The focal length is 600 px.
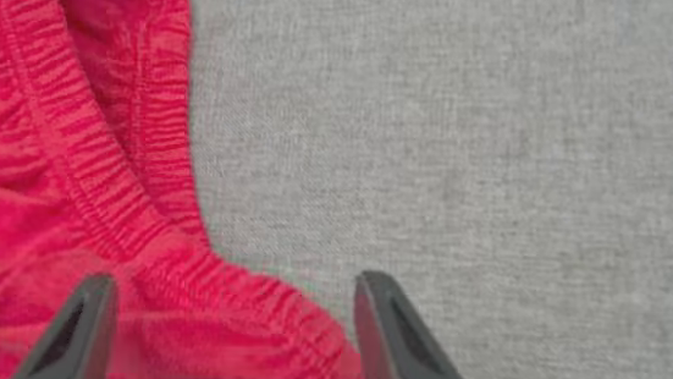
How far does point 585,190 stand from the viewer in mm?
142

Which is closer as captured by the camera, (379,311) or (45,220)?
(379,311)

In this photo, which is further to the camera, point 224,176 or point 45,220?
point 224,176

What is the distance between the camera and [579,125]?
0.489 feet

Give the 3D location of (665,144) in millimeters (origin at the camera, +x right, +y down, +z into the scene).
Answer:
(70, -10, 144)

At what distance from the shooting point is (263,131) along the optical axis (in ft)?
0.531

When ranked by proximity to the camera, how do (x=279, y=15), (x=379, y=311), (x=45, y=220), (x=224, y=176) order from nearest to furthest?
(x=379, y=311)
(x=45, y=220)
(x=224, y=176)
(x=279, y=15)

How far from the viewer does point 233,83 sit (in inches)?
6.73

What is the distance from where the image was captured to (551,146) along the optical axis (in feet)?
0.484

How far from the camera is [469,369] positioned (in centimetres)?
12.8

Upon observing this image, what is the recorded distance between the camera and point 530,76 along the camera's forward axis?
0.157 metres

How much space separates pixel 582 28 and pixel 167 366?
0.128 m

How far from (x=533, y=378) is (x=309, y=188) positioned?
0.207 ft

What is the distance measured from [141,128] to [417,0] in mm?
85

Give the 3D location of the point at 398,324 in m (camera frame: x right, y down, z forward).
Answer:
(0.009, 0.020, 0.094)

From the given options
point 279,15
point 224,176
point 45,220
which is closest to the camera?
point 45,220

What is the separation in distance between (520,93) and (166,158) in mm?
91

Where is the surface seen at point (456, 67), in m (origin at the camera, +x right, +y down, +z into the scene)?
(0.030, -0.031, 0.162)

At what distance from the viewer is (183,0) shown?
17.9 centimetres

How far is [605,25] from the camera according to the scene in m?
0.161

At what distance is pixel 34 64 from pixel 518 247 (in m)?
0.119

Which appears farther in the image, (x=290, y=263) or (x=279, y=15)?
(x=279, y=15)

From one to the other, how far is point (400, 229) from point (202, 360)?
0.054m
